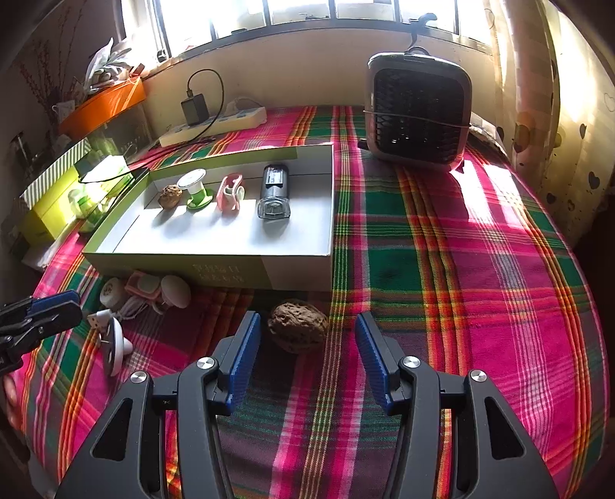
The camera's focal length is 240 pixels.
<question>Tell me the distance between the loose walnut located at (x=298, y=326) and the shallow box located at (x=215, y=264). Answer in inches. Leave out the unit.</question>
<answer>2.5</answer>
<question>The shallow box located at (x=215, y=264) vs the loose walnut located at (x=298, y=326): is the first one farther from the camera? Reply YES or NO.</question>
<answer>YES.</answer>
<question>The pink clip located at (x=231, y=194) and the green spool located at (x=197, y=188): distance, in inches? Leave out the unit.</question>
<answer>1.5</answer>
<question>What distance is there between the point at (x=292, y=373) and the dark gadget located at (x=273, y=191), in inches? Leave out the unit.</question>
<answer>5.5</answer>
